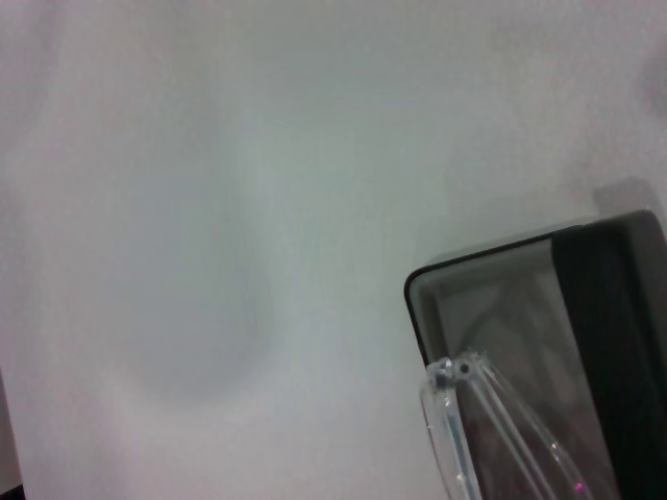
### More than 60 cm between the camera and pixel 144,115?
nope

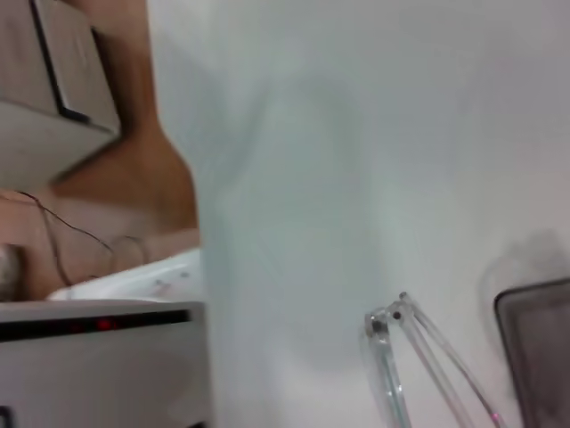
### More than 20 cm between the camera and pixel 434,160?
yep

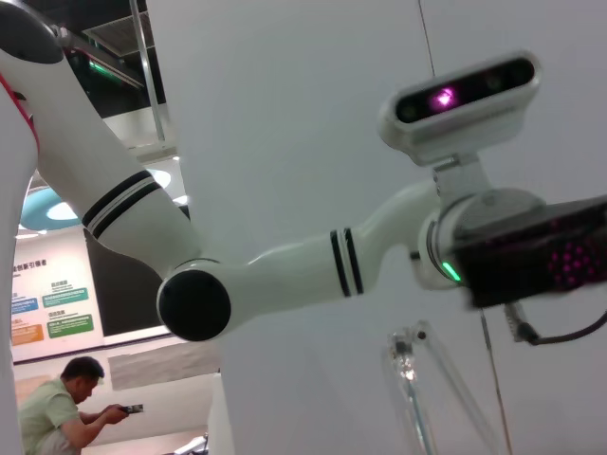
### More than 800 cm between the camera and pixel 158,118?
nope

